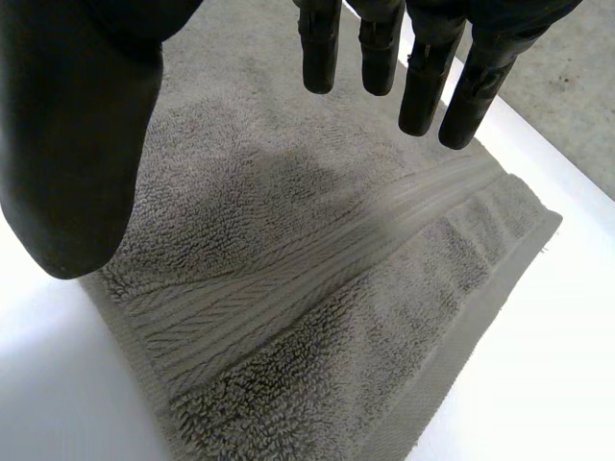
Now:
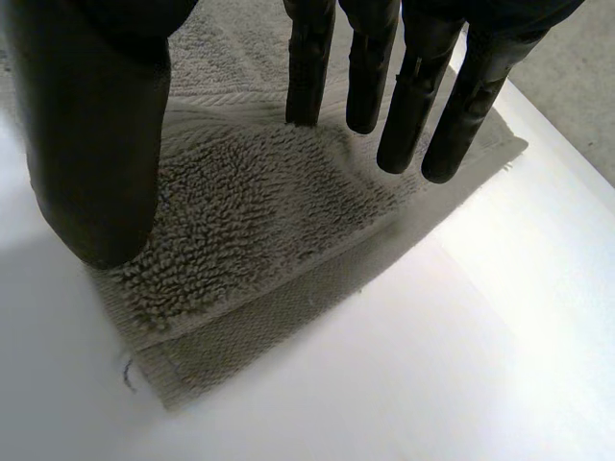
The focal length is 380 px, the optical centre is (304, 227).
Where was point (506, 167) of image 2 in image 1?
[543, 250]
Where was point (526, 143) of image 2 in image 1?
[559, 217]
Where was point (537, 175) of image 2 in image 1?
[573, 249]
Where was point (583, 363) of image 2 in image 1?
out of view
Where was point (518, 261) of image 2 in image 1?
[562, 365]
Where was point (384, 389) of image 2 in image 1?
out of view
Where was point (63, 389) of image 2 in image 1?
out of view
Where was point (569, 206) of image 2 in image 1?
[609, 279]
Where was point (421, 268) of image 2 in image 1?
[469, 400]
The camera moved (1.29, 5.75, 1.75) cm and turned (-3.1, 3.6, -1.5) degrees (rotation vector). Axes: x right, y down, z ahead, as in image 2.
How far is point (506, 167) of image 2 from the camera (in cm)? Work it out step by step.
Same point in image 1: (543, 250)
Lens distortion: small
With the camera's turn undone = (543, 250) rotated by (3.1, -3.6, 1.5) degrees = (510, 235)
Shift in y = 235 − 167 = 68 px
Pixels from centre = 235 − 227 = 8 px
Depth = (focal length × move down − pixels from centre × move ahead) / shift = (380 × 5.75 − 8 × 1.75) / 68 = (2185 − 14) / 68 = 2171 / 68 = 31.9 cm
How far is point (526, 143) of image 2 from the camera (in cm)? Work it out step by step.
Same point in image 1: (559, 217)
Lens distortion: small
With the camera's turn undone = (559, 217) rotated by (3.1, -3.6, 1.5) degrees = (527, 203)
Shift in y = 203 − 143 = 60 px
Pixels from centre = 203 − 227 = -24 px
Depth = (focal length × move down − pixels from centre × move ahead) / shift = (380 × 5.75 − (-24) × 1.75) / 60 = (2185 − (-42)) / 60 = 2227 / 60 = 37.1 cm
